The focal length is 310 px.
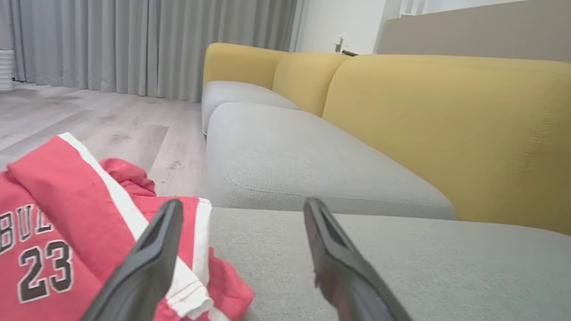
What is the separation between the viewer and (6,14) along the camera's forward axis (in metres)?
2.74

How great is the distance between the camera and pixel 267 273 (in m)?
0.29

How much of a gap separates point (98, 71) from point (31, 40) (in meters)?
0.70

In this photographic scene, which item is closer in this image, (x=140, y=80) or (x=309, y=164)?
(x=309, y=164)

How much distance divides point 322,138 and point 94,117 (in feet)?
6.28

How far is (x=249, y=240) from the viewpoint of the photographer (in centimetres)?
34.1

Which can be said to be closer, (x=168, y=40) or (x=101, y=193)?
(x=101, y=193)

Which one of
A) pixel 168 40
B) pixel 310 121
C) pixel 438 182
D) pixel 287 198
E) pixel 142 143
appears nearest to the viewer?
pixel 287 198

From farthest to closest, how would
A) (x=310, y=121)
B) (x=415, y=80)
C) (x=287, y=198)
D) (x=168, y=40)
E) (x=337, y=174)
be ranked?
(x=168, y=40) → (x=310, y=121) → (x=415, y=80) → (x=337, y=174) → (x=287, y=198)

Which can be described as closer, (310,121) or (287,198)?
(287,198)

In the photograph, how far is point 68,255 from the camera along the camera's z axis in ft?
0.54

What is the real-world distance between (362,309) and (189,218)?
178 millimetres

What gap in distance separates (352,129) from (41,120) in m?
1.94

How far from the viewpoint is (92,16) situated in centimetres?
300.9

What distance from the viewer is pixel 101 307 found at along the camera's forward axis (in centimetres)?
5.9

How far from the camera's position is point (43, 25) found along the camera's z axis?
2895 millimetres

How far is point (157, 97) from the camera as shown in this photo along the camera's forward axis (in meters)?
3.35

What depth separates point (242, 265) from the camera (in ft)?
0.96

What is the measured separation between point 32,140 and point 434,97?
186.3 cm

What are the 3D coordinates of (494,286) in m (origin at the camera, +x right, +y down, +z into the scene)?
(0.222, 0.135, 0.345)

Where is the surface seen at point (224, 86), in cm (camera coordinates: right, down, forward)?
(-45.1, -54.1, 225.6)

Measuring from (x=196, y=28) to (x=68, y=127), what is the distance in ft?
6.57

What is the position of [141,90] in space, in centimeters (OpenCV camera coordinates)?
(-162.1, -80.1, 334.6)
